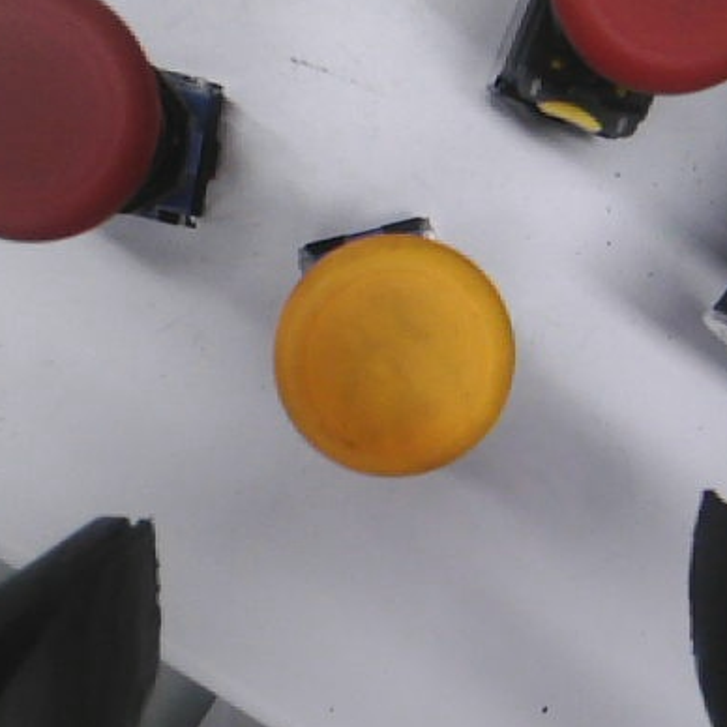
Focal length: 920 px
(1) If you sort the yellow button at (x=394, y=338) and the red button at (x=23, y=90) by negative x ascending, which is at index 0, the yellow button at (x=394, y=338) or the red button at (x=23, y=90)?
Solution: the yellow button
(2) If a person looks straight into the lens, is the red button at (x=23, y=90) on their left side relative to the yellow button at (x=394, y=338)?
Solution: no
